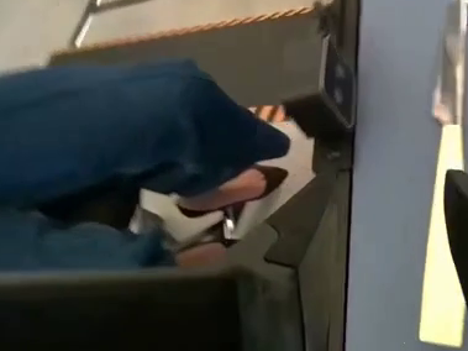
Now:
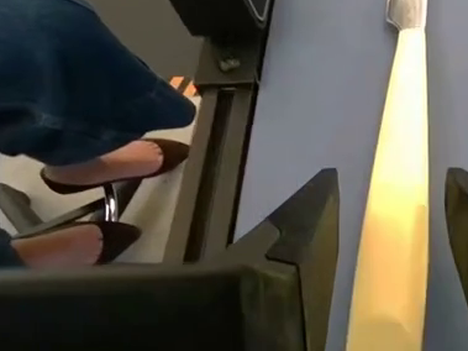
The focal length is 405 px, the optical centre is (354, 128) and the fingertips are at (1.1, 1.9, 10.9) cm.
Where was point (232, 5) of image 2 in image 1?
[332, 121]
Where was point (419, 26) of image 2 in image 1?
[456, 123]
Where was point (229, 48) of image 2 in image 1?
[331, 143]
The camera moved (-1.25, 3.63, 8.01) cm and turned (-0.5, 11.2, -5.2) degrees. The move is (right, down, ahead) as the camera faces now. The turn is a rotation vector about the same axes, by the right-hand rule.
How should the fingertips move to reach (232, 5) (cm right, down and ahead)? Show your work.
In image 1: (332, 121)
Lens distortion: small
Without the rotation = (332, 121) rotated by (0.5, -11.2, 5.2) degrees = (252, 111)
Shift in y = 111 - 5 = 106 px
Pixels from centre = 111 - 128 = -17 px
Depth = (focal length * move down - pixels from centre * move ahead) / shift = (405 * 3.63 - (-17) * 8.01) / 106 = (1470.15 - (-136.17)) / 106 = 1606.32 / 106 = 15.2 cm
Right of the camera = (x - centre x) * depth / focal length = (232 - 354) * 15.2 / 405 = -4.6 cm
Down from the camera = (y - centre y) * depth / focal length = (5 - 128) * 15.2 / 405 = -4.6 cm
From the fingertips = (right, down, depth) - fingertips = (-4.6, -4.6, 15.2) - (1.1, 1.9, 10.9) = (-5.7, -6.5, 4.3) cm
Is that point where the fingertips would close? no
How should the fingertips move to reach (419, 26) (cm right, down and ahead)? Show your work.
In image 1: (456, 123)
Lens distortion: small
Without the rotation = (456, 123) rotated by (0.5, -11.2, 5.2) degrees = (375, 125)
Shift in y = 125 - 26 = 99 px
Pixels from centre = 125 - 128 = -3 px
Depth = (focal length * move down - pixels from centre * move ahead) / shift = (405 * 3.63 - (-3) * 8.01) / 99 = (1470.15 - (-24.03)) / 99 = 1494.18 / 99 = 15.1 cm
Right of the camera = (x - centre x) * depth / focal length = (419 - 354) * 15.1 / 405 = 2.4 cm
Down from the camera = (y - centre y) * depth / focal length = (26 - 128) * 15.1 / 405 = -3.8 cm
From the fingertips = (right, down, depth) - fingertips = (2.4, -3.8, 15.1) - (1.1, 1.9, 10.9) = (1.3, -5.7, 4.2) cm
Is that point where the fingertips would close? no
